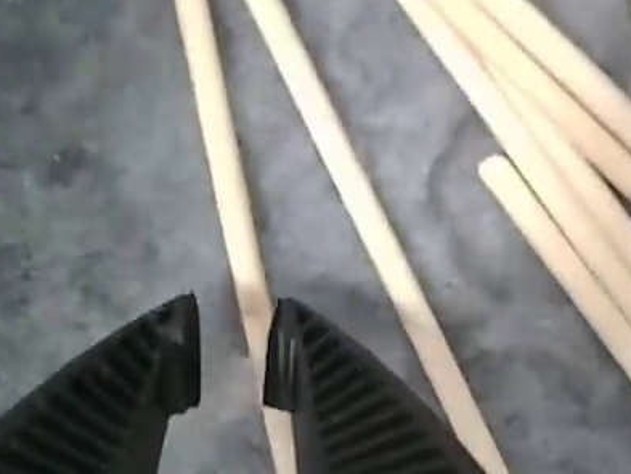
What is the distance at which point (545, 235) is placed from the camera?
14.5cm

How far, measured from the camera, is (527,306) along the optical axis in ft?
0.485

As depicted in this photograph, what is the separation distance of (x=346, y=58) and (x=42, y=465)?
9.0 centimetres

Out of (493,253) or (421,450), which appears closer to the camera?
(421,450)

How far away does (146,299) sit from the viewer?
5.56 inches

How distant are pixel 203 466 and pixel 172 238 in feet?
0.150

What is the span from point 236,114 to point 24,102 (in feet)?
0.136

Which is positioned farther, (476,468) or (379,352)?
(379,352)

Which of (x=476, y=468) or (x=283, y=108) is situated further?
(x=283, y=108)

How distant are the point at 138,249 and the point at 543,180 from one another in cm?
7.8

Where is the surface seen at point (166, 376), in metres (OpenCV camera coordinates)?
(-0.023, 0.022, 0.114)

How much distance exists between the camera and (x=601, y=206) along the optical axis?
0.472ft

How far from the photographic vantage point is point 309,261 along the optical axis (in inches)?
5.62

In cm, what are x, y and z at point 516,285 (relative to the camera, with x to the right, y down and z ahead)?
(3.8, 0.9, 14.7)

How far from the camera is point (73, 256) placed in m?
0.139

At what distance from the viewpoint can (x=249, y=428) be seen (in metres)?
0.146

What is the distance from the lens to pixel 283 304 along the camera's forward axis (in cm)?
13.4

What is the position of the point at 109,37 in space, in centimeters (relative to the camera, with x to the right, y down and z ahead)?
(-3.9, -3.8, 13.6)

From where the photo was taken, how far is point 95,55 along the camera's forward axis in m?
0.136

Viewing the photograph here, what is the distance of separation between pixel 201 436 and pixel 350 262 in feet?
0.149

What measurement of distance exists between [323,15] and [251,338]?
64 millimetres
